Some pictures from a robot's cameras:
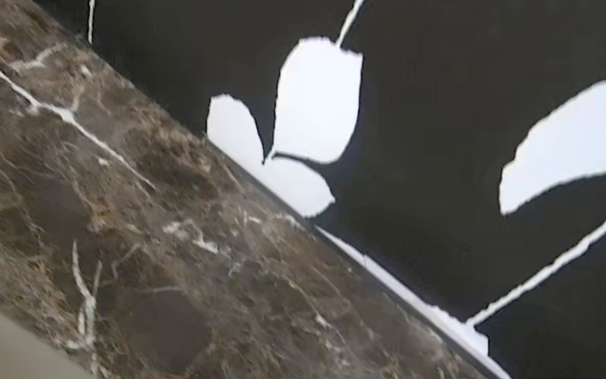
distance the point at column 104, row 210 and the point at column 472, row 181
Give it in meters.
0.261 meters
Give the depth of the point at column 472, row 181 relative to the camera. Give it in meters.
0.429 meters
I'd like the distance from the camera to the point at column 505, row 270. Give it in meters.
0.438 meters
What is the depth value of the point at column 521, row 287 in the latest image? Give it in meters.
0.437 meters
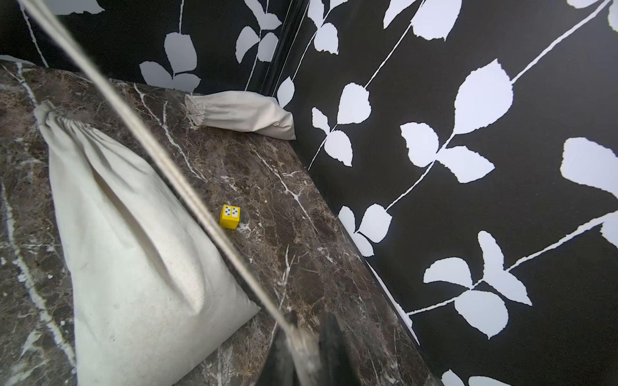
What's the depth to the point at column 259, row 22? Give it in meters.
0.588 meters
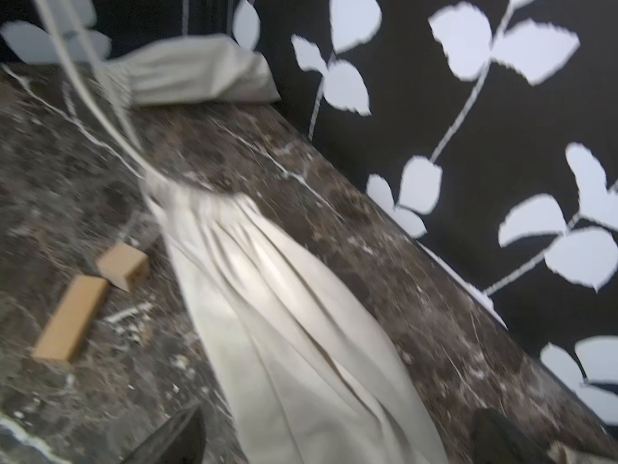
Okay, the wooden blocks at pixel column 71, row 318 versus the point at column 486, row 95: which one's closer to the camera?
the wooden blocks at pixel column 71, row 318
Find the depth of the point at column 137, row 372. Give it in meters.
0.276 meters
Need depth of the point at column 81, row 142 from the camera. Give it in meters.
0.424 meters
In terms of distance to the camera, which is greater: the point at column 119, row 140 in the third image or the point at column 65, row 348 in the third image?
the point at column 119, row 140 in the third image
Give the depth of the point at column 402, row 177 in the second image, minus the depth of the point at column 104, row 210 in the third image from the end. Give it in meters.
0.106 meters
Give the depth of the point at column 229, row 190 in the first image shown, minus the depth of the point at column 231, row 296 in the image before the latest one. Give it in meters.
0.178 meters
